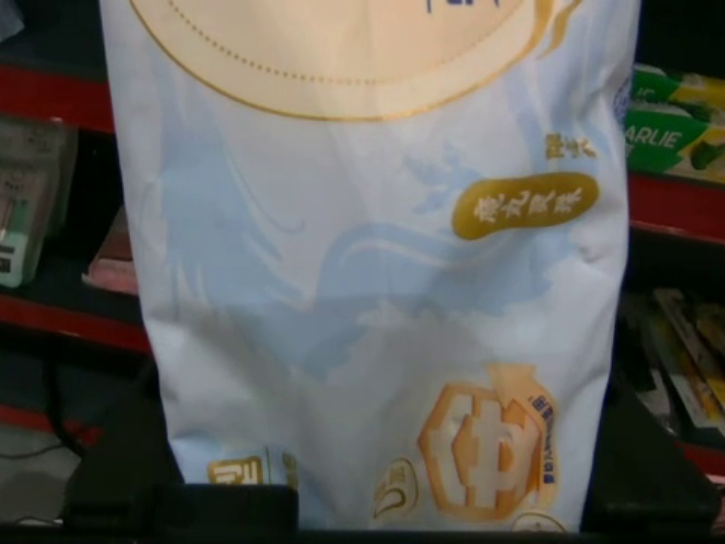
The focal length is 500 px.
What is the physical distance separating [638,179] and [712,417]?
0.489m

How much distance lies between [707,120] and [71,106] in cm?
48.4

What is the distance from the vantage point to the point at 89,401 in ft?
3.274

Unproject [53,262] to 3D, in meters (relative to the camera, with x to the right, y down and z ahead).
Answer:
(-0.496, -0.016, 0.755)

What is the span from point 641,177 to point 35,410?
113.2cm

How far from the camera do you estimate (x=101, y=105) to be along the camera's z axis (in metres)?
0.384

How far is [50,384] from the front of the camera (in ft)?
3.260

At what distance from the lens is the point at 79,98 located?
384mm

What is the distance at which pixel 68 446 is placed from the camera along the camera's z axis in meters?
0.952

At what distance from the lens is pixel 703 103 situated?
1.280 ft

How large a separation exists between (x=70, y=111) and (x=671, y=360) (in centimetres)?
81.4

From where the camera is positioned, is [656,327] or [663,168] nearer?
[663,168]

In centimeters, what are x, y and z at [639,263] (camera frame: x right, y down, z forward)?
(43.1, -1.3, 80.9)

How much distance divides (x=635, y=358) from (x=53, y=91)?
77.0cm

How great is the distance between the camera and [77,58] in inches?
15.91

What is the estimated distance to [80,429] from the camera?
38.18 inches

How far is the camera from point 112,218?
32.03 inches

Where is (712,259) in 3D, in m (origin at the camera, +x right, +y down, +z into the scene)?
(0.523, -0.019, 0.784)

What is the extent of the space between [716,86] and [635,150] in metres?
0.105
